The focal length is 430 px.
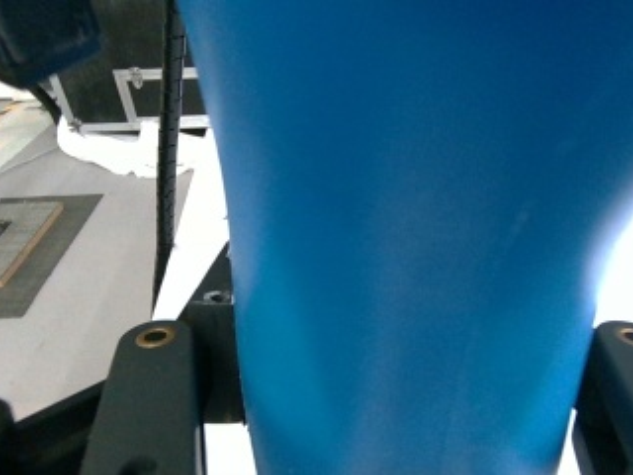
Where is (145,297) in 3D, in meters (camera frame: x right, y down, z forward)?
(-0.525, 0.185, 1.332)

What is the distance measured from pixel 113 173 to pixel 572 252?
217.8 centimetres

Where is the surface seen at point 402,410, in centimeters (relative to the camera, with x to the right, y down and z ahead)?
(1.2, 2.4, 5.9)

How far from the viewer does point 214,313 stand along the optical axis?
83 millimetres

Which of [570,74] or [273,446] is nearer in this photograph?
[570,74]

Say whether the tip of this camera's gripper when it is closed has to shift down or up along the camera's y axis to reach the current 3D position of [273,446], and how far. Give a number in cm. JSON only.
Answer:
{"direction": "down", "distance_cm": 2.9}

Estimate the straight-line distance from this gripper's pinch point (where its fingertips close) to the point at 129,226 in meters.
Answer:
1.683

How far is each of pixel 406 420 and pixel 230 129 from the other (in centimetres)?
4.5

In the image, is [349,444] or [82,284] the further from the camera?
[82,284]

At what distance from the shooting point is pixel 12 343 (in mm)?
1207

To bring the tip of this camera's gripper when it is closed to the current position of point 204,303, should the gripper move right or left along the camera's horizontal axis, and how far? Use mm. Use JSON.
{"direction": "left", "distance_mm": 33}

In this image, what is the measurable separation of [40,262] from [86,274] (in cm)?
19.7

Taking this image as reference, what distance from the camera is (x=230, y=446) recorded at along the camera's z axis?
0.648 ft

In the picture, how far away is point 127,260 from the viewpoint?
1.479 m

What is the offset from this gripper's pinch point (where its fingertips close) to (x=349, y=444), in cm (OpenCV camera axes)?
(-0.7, 2.5, -4.8)

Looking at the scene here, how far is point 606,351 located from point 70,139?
8.600 feet

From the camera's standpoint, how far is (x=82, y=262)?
1.481 meters

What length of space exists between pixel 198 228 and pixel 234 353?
0.264 metres

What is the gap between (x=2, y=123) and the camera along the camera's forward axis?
252.9 cm

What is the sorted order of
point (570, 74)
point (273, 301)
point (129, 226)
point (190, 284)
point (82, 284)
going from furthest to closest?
point (129, 226), point (82, 284), point (190, 284), point (273, 301), point (570, 74)

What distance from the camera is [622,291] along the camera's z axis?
0.861 ft

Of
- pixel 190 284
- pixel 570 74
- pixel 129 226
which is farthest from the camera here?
pixel 129 226

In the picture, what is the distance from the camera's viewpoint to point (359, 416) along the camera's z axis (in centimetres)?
6.1

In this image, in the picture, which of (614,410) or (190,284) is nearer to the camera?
(614,410)

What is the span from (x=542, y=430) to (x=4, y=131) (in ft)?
9.948

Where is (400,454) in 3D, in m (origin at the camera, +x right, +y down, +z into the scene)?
(0.013, 0.032, 0.064)

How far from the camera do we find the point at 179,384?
65 millimetres
